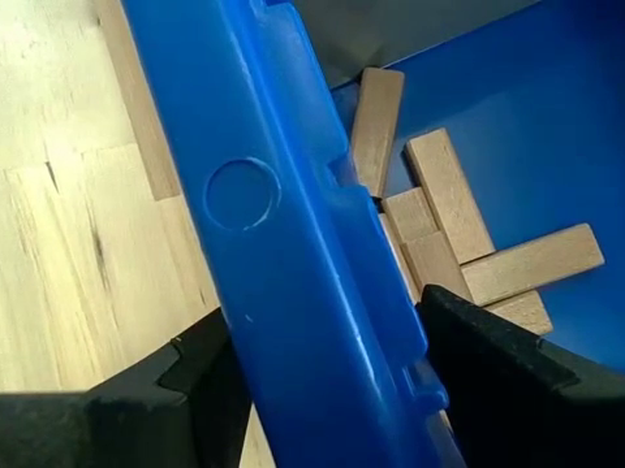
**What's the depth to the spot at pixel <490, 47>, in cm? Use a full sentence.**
From the viewpoint of this photo, the spot at pixel <490, 47> is 27.3 centimetres away.

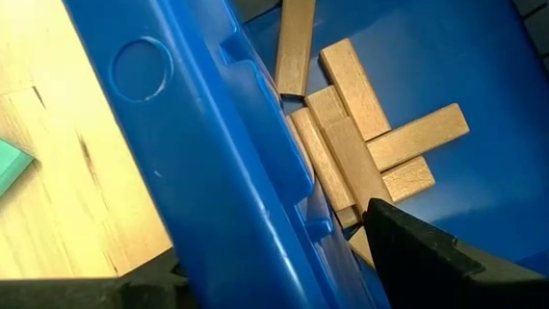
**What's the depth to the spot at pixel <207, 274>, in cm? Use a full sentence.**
From the viewpoint of this photo, the spot at pixel <207, 274> is 5.1 centimetres away.

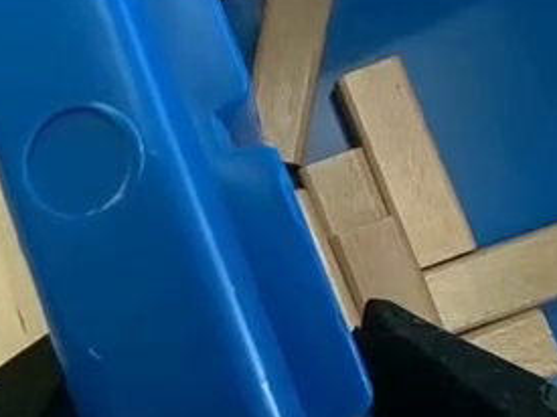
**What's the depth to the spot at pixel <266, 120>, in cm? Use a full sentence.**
From the viewpoint of this photo, the spot at pixel <266, 120> is 25.9 centimetres away.

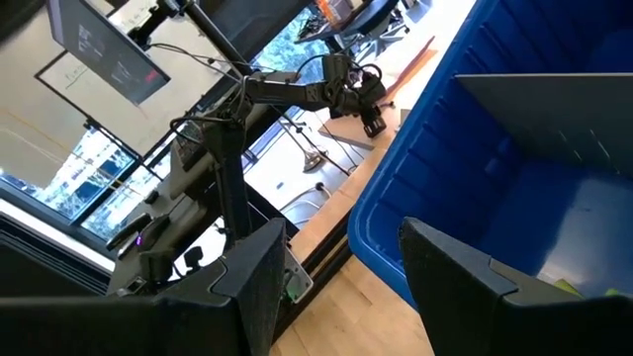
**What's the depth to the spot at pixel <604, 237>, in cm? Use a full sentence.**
From the viewpoint of this photo, the spot at pixel <604, 237> is 33.6 centimetres away.

